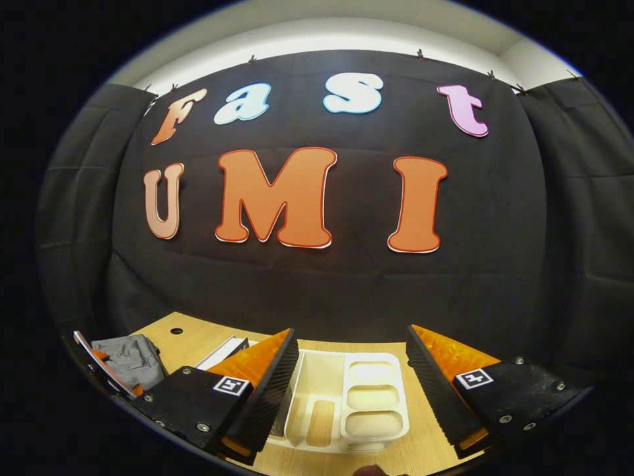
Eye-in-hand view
estimated depth of the spot at column 246, row 284 (centimeters):
65.1
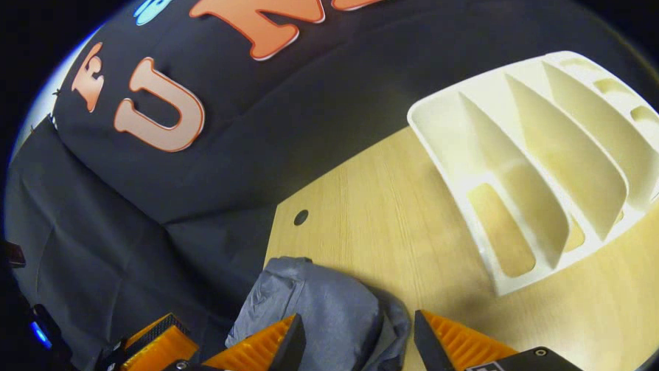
estimated depth of the spot at column 504, row 140 (centimeters):
20.0
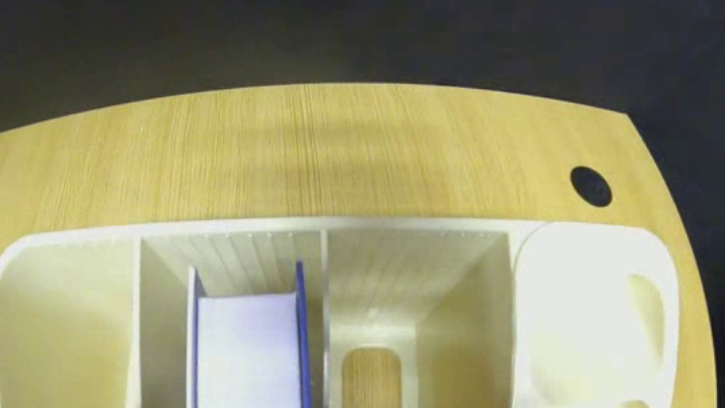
estimated depth of the spot at column 238, row 130 (centimeters):
44.8
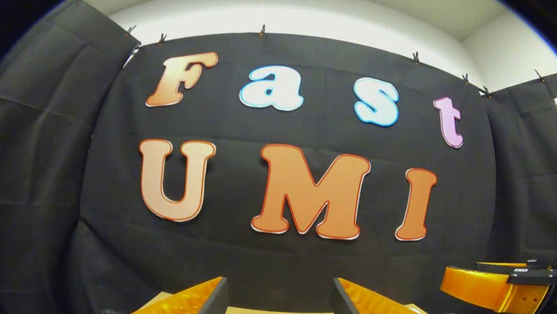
estimated depth of the spot at column 98, row 191 (centimeters):
71.7
